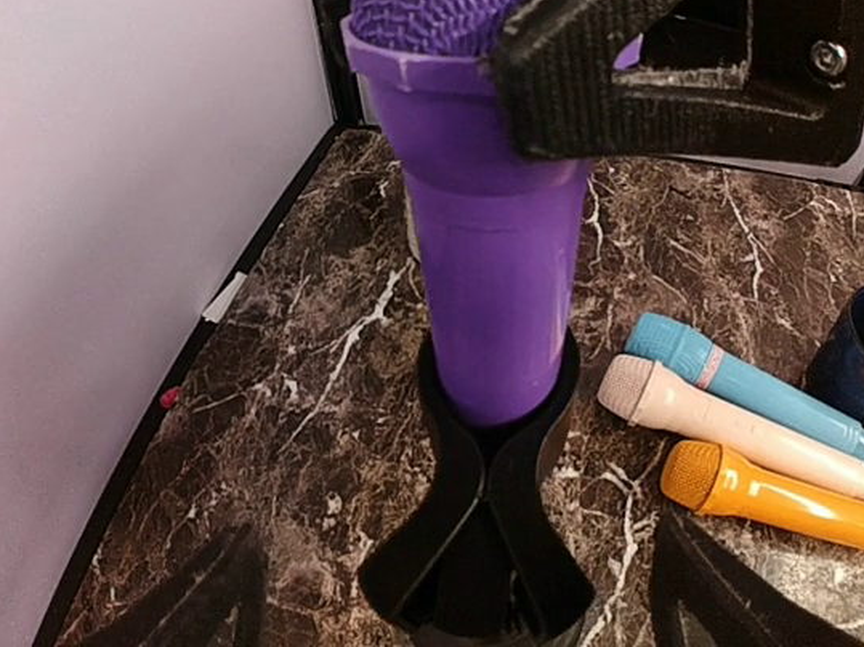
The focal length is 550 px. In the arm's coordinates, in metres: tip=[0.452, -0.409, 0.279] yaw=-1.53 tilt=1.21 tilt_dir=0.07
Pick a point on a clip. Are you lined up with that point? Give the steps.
Clip: pixel (491, 503)
Spot straight below the gripper: (467, 586)
Offset right in the picture ≈ 0.007 m
Offset up in the picture ≈ 0.018 m
Picture right, in the arm's axes = (cos(yaw), sin(yaw)) = (cos(-1.53), sin(-1.53)) = (0.041, -0.999)
Picture up, in the arm's axes = (-sin(yaw), cos(yaw)) = (0.999, 0.041)
Move = offset right * picture right + offset up * picture up = 0.007 * (0.041, -0.999) + 0.018 * (0.999, 0.041) = (0.018, -0.006) m
Target = tip + move = (0.452, -0.409) + (0.018, -0.006) = (0.470, -0.415) m
Distance to move = sqrt(0.018^2 + (-0.006)^2) = 0.019 m
Lined up (within 0.02 m)? 0.019 < 0.02, so yes
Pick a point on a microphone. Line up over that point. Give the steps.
Microphone: pixel (491, 215)
Spot straight below the gripper: (467, 586)
Offset right in the picture ≈ 0.010 m
Offset up in the picture ≈ 0.044 m
Picture right, in the arm's axes = (cos(yaw), sin(yaw)) = (cos(-1.53), sin(-1.53)) = (0.041, -0.999)
Picture up, in the arm's axes = (-sin(yaw), cos(yaw)) = (0.999, 0.041)
Move = offset right * picture right + offset up * picture up = 0.010 * (0.041, -0.999) + 0.044 * (0.999, 0.041) = (0.044, -0.008) m
Target = tip + move = (0.452, -0.409) + (0.044, -0.008) = (0.496, -0.417) m
Distance to move = sqrt(0.044^2 + (-0.008)^2) = 0.045 m
Already lined up (within 0.02 m)? 0.045 >= 0.02, so no
